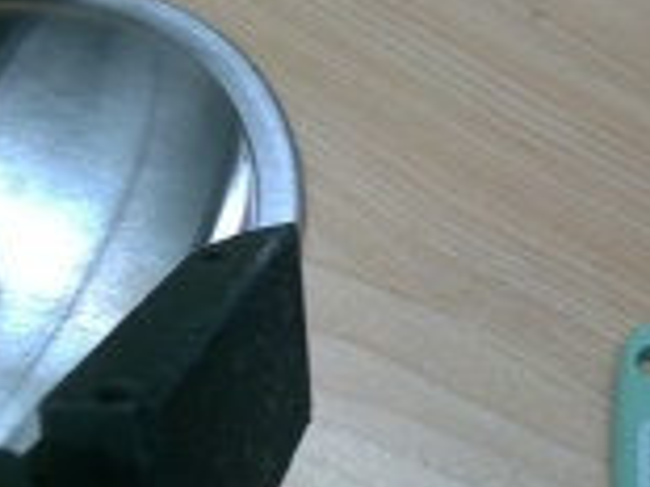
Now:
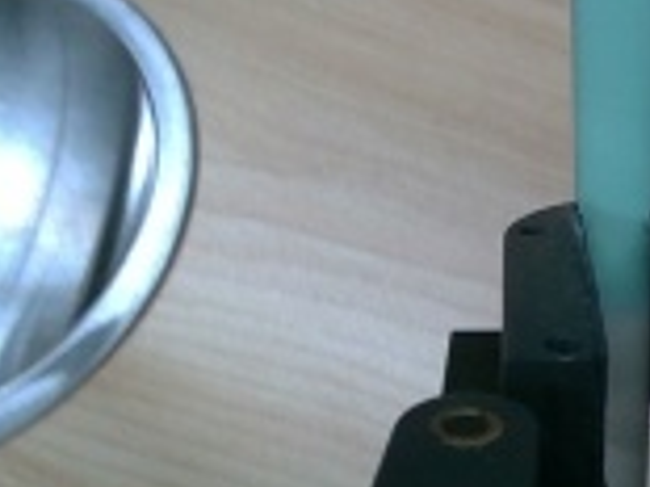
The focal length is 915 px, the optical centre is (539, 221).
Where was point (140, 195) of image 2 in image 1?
hidden
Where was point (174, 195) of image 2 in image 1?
hidden
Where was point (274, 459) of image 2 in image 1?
out of view
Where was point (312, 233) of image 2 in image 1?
[429, 376]
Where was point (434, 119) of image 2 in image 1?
[596, 262]
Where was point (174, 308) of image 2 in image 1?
hidden
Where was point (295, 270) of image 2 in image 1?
[401, 422]
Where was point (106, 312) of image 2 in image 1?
hidden
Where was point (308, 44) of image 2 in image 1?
[453, 146]
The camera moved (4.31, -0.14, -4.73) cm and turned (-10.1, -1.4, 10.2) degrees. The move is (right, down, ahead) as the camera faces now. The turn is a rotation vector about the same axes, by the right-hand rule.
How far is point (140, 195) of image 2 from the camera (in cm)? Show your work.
Match in image 1: hidden, so can't triangulate
Depth by eye ≈ 23.4 cm
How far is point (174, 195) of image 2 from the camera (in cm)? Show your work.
Match in image 1: hidden, so can't triangulate
Depth by eye ≈ 23.3 cm
